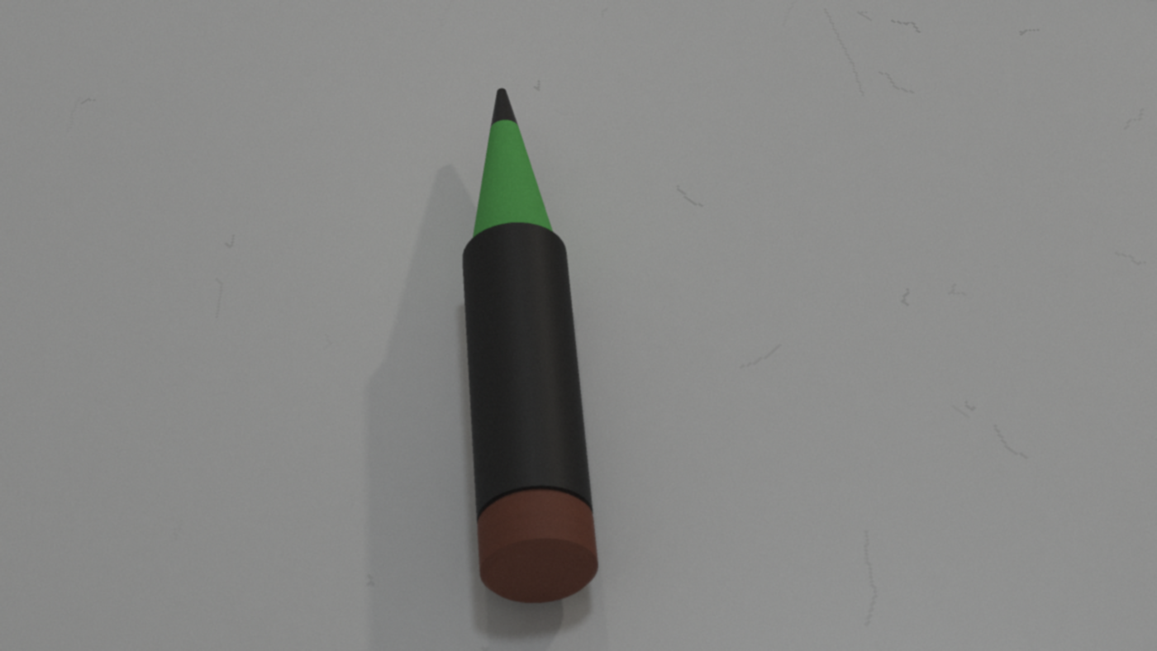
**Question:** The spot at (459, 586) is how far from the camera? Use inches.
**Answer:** 11.4 inches

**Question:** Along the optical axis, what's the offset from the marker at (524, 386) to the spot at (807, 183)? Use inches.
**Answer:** 1.9 inches

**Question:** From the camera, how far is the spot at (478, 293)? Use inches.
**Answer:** 12.0 inches

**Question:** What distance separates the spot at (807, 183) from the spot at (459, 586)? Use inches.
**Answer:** 3.9 inches

